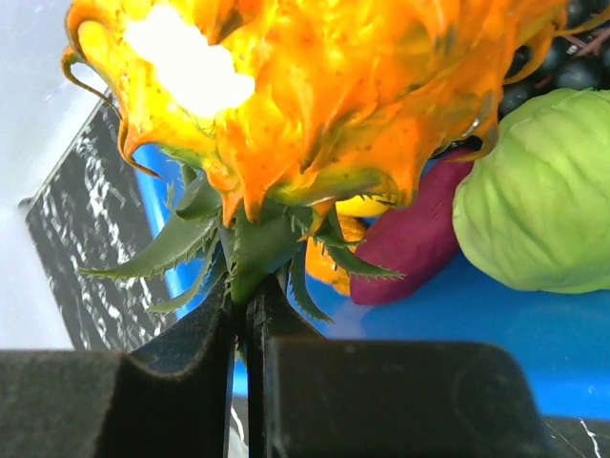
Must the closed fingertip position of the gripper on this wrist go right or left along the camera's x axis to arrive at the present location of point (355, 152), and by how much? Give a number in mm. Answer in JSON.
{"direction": "right", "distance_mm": 33}

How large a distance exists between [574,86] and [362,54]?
169 millimetres

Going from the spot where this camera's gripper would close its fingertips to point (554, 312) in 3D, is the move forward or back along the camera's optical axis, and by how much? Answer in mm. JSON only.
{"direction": "forward", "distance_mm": 48}

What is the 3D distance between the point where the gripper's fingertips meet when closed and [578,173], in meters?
0.13

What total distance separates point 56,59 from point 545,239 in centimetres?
48.7

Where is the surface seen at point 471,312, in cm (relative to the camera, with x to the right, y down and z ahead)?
(8.6, 4.4, 22.3)

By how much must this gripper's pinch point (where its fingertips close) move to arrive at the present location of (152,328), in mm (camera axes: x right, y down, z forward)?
(-175, 110, 368)

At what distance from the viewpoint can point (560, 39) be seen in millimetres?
206

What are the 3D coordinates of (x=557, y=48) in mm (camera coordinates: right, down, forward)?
(119, -86, 206)

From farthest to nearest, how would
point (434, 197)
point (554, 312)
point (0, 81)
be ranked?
point (0, 81) → point (434, 197) → point (554, 312)

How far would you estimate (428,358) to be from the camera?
35 mm

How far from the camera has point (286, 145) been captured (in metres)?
0.09

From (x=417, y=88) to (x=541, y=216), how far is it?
0.360 ft

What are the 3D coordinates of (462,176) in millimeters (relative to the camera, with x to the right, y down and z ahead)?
(88, -30, 240)

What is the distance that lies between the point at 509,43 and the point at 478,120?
0.056 feet

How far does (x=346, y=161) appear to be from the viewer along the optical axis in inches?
3.70

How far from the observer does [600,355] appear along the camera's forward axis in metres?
0.15

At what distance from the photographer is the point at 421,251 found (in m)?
0.25

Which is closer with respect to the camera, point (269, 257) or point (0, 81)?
point (269, 257)

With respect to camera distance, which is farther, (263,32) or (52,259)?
(52,259)

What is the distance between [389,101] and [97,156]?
0.53m

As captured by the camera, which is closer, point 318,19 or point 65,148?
point 318,19

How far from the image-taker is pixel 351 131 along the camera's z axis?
9.0 centimetres

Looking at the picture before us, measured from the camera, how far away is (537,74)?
21.2 centimetres

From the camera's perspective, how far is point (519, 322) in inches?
7.75

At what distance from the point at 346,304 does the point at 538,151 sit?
16.6cm

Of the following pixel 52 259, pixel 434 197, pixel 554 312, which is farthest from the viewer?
pixel 52 259
